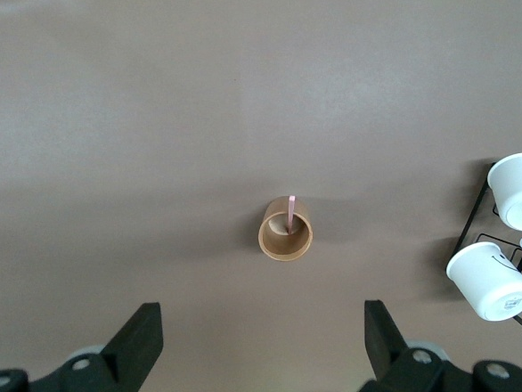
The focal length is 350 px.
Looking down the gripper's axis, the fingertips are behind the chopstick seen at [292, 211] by 0.357 m.
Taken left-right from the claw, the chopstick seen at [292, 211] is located 0.021 m to the right.
